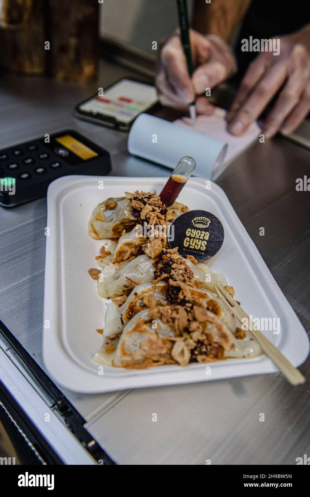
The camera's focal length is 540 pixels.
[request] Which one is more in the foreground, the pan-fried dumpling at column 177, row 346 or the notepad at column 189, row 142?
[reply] the pan-fried dumpling
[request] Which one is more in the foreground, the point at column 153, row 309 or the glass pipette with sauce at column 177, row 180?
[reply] the point at column 153, row 309
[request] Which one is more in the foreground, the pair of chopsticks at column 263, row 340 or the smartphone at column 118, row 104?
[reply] the pair of chopsticks
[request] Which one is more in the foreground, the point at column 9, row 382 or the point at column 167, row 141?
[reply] the point at column 9, row 382
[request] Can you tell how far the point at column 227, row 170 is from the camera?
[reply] roughly 51.3 centimetres
